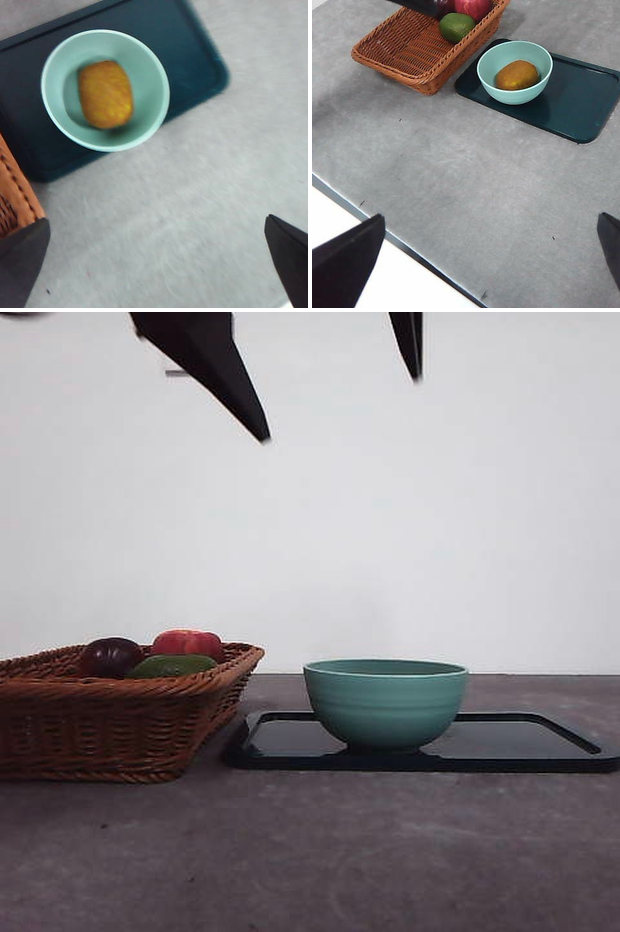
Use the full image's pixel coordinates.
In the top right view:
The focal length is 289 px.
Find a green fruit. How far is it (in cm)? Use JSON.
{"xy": [455, 27], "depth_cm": 54.1}
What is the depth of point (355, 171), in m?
0.45
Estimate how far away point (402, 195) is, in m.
0.42
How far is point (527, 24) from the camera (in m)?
0.61
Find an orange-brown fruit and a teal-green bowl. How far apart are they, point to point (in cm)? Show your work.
Orange-brown fruit: pixel (517, 75), depth ≈ 46.3 cm
Teal-green bowl: pixel (489, 67), depth ≈ 49.2 cm
Difference in the image plane ≈ 4.9 cm
Depth difference = 49.2 - 46.3 = 2.9 cm
Total distance = sqrt(difference in the image plane^2 + depth difference^2) = sqrt(4.9^2 + 2.9^2) = 5.7 cm
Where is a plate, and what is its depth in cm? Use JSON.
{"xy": [582, 96], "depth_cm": 47.8}
